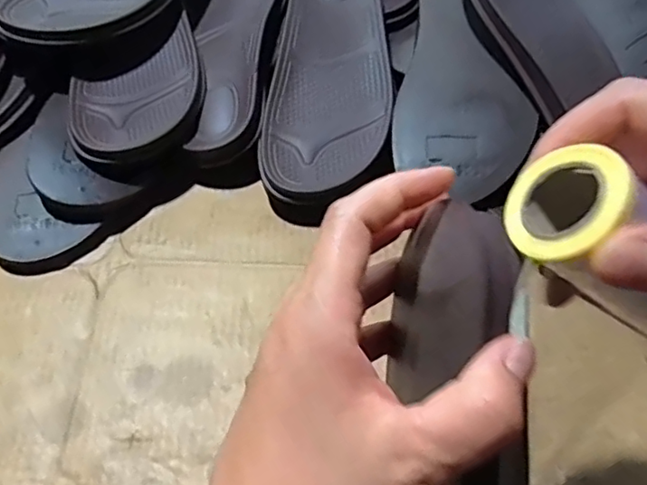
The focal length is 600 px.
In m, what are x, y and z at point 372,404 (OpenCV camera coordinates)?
(0.015, 0.051, 0.185)

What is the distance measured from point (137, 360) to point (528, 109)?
0.337 metres

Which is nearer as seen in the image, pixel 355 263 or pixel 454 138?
pixel 355 263

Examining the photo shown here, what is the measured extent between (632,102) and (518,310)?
0.076 metres

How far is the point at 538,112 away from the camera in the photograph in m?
0.458

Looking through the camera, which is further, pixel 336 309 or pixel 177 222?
pixel 177 222

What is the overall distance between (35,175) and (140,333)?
0.454ft

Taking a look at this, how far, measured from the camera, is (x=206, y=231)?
44.2cm

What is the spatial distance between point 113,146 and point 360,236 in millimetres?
290

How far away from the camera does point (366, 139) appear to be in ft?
1.507

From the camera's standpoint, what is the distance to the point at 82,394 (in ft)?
1.191

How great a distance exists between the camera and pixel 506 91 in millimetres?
469

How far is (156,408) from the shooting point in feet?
1.177

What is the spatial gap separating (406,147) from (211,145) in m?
0.149

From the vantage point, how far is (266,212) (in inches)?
18.06

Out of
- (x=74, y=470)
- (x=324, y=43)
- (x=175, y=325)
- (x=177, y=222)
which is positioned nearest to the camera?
(x=74, y=470)

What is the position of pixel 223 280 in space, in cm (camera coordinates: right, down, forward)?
(-7.1, 2.7, 41.3)

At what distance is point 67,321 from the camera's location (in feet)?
1.288

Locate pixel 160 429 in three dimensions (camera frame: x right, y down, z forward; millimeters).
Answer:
(-99, 112, 351)

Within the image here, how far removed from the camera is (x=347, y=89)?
18.77 inches

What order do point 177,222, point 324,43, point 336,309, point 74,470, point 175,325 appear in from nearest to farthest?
point 336,309, point 74,470, point 175,325, point 177,222, point 324,43

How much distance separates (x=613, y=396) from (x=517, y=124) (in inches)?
8.00

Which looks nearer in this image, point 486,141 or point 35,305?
point 35,305
